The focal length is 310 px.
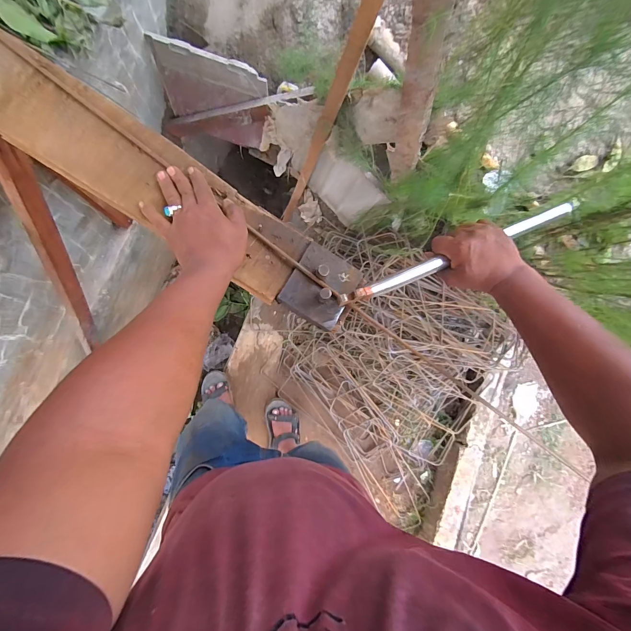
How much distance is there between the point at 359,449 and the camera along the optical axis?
129.1 cm

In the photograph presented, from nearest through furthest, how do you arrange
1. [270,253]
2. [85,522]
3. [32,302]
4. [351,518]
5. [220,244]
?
[85,522], [351,518], [220,244], [270,253], [32,302]

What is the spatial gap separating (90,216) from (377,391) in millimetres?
1247

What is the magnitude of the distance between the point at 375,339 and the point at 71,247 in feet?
3.70

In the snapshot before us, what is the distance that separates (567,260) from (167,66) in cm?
145.1

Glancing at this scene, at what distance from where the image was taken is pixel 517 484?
1090mm

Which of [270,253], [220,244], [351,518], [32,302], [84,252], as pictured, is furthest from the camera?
[84,252]

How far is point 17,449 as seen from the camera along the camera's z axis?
0.19 meters

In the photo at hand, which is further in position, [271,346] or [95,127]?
[271,346]

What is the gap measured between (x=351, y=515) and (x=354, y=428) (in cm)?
98.4

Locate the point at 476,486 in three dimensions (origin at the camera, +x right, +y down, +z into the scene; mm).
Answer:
(608, 645, 1183)

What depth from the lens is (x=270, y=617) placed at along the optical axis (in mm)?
182

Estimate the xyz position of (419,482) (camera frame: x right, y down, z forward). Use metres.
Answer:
(0.424, 0.683, 1.282)

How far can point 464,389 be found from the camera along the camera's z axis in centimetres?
119.2

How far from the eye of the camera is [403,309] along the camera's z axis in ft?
3.46

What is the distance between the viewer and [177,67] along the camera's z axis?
1071mm

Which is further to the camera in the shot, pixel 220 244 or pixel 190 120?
pixel 190 120

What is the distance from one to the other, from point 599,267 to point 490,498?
0.86 m

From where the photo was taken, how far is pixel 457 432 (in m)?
1.23

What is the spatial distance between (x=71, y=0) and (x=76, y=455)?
119.4cm

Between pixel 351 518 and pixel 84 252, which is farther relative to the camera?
pixel 84 252

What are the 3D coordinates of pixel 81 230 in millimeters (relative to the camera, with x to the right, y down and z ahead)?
(-837, -303, 1121)

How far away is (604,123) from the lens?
90.4 centimetres
